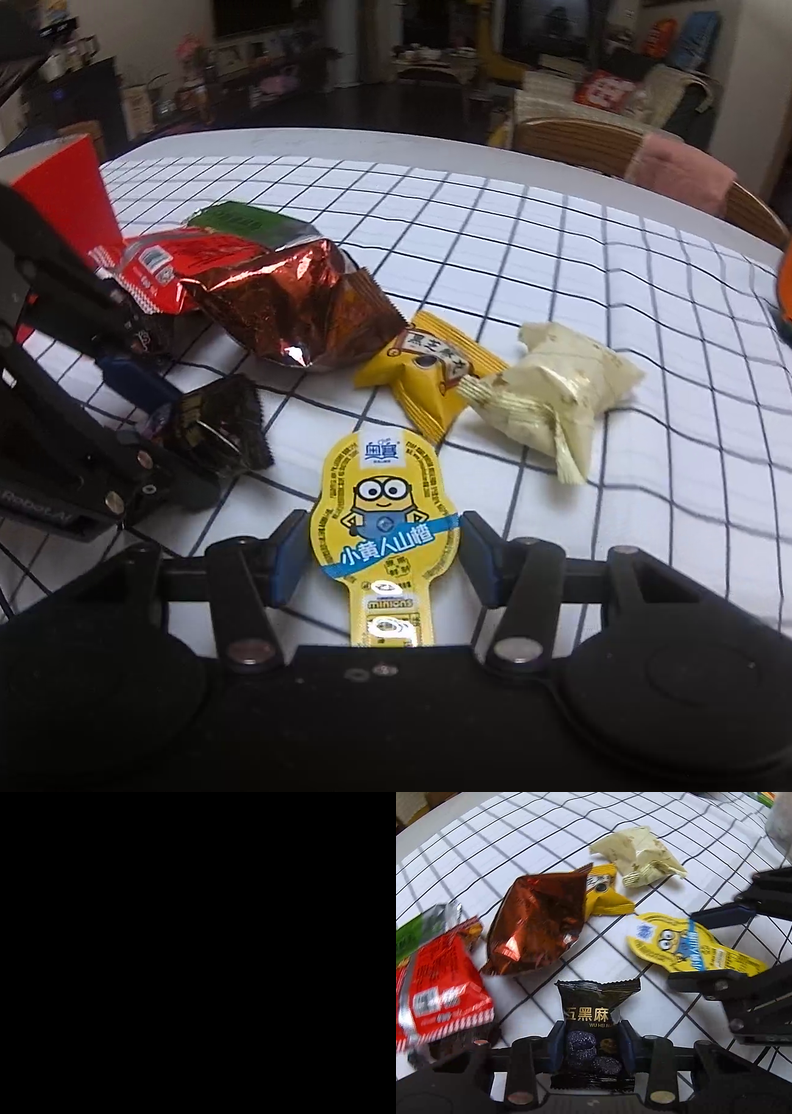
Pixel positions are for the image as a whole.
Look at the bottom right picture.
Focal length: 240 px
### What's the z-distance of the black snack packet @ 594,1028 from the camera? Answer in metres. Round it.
0.13 m

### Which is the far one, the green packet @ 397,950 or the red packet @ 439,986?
The green packet

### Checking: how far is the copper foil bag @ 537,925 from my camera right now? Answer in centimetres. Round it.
14 cm

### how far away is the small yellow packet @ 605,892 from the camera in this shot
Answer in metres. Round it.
0.19 m

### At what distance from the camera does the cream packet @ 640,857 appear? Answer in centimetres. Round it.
20 cm

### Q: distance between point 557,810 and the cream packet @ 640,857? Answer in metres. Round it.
0.17 m

